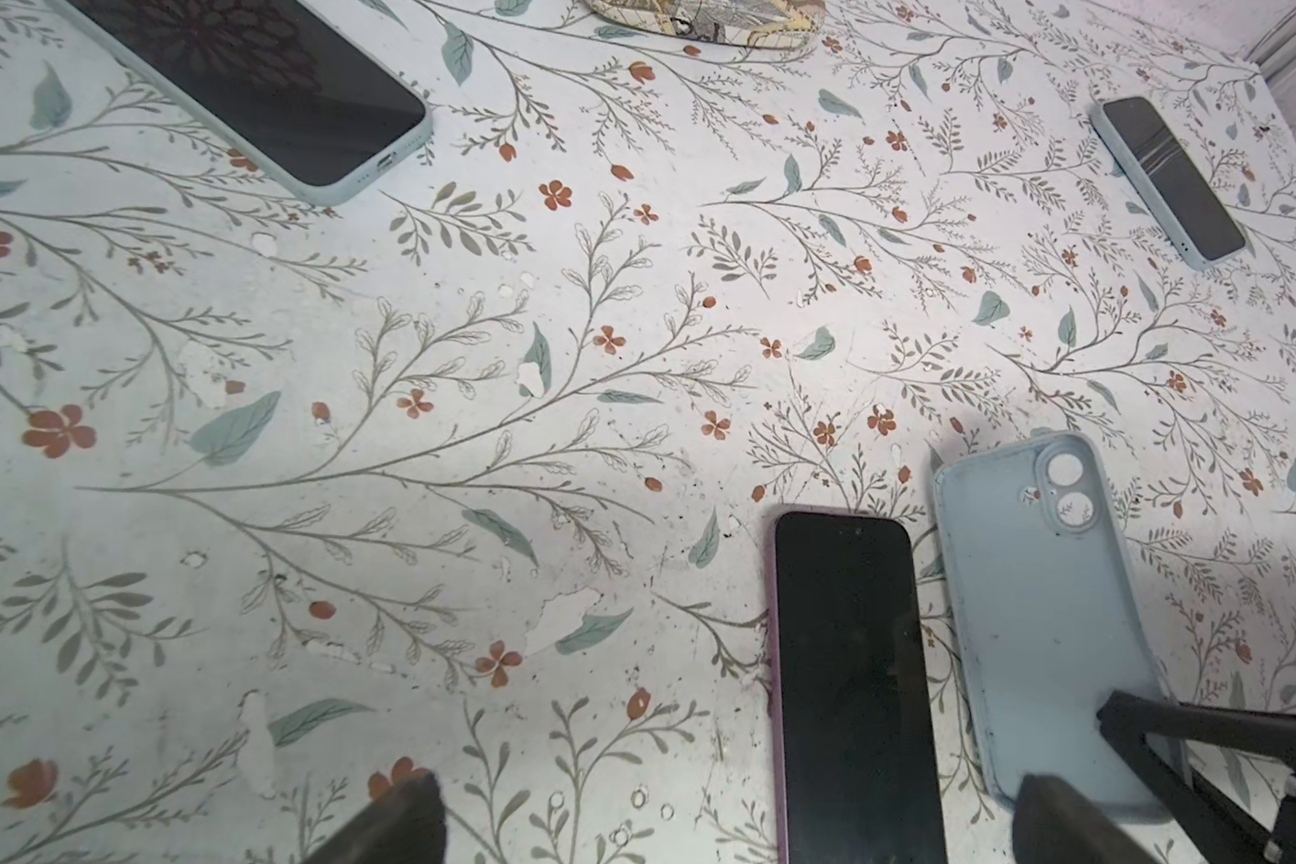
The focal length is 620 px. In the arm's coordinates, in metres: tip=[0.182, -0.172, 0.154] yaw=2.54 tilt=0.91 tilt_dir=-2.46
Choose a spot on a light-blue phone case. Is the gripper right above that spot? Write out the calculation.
Light-blue phone case: at (1052, 644)
Going straight down, the gripper lands at: (601, 765)
Offset right in the picture ≈ 0.190 m
Offset up in the picture ≈ 0.043 m
Picture right, in the arm's axes = (cos(yaw), sin(yaw)) = (cos(2.54), sin(2.54)) = (-0.824, 0.566)
Picture up, in the arm's axes = (-sin(yaw), cos(yaw)) = (-0.566, -0.824)
Move = offset right × picture right + offset up × picture up = 0.190 × (-0.824, 0.566) + 0.043 × (-0.566, -0.824) = (-0.181, 0.072) m
New position = tip + move = (0.182, -0.172) + (-0.181, 0.072) = (0.001, -0.100) m
Distance to move = √((-0.181)² + 0.072²) = 0.195 m
Lined up (within 0.02 m)? 0.195 ≥ 0.02, so no
